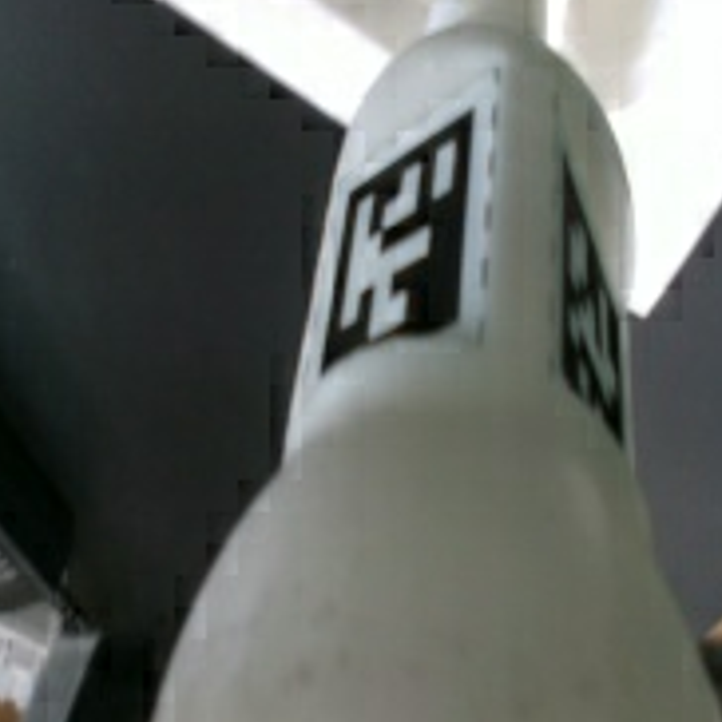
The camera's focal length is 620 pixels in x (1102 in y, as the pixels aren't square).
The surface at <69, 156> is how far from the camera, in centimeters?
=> 25.6 centimeters
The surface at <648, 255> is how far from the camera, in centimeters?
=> 20.4 centimeters
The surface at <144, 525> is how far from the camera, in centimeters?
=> 37.1 centimeters
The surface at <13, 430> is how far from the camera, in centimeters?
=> 34.5 centimeters
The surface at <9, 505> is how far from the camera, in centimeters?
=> 33.6 centimeters
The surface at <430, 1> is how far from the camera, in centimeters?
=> 20.1 centimeters
